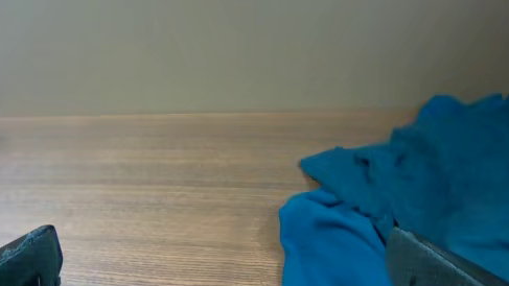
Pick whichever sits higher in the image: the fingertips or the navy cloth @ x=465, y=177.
the navy cloth @ x=465, y=177
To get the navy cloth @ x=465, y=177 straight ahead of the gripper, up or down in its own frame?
down
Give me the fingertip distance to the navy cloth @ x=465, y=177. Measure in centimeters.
approximately 37 cm
